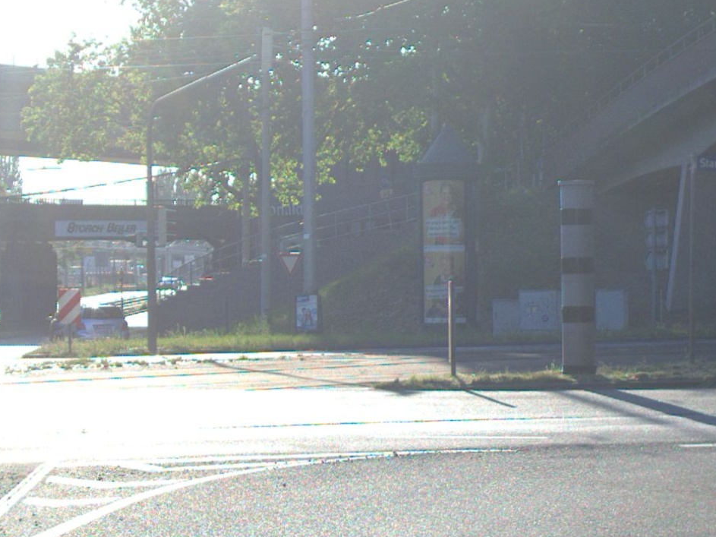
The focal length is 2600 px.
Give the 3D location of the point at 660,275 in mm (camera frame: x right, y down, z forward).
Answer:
(8755, 210, 75543)

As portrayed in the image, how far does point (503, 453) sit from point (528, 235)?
54340 mm

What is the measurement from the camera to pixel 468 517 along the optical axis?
631 inches

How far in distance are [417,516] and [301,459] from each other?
4627 mm

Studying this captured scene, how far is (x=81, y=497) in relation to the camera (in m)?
17.3

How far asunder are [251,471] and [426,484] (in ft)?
5.57

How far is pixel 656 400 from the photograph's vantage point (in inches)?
1131

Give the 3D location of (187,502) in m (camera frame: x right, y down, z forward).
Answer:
(-1.11, 1.51, 16.85)

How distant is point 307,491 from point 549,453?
3679 millimetres

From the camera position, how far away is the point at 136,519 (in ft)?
51.9

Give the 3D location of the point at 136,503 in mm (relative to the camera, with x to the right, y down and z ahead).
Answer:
(-1436, 1508, 16805)

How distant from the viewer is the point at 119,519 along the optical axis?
1575cm

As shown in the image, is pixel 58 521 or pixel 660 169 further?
pixel 660 169

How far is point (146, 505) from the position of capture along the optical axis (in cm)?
1675

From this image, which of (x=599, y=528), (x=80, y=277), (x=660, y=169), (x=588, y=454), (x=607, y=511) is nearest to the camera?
(x=599, y=528)

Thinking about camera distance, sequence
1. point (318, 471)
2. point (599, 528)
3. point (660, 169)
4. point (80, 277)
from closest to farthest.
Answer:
point (599, 528)
point (318, 471)
point (80, 277)
point (660, 169)

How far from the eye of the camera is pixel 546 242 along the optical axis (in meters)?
75.3

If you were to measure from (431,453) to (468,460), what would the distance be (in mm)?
615

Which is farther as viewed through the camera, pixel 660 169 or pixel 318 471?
pixel 660 169

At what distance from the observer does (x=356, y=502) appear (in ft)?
55.8

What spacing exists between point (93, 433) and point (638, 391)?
855 cm

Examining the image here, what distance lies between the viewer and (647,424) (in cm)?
2518

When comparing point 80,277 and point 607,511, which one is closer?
point 607,511
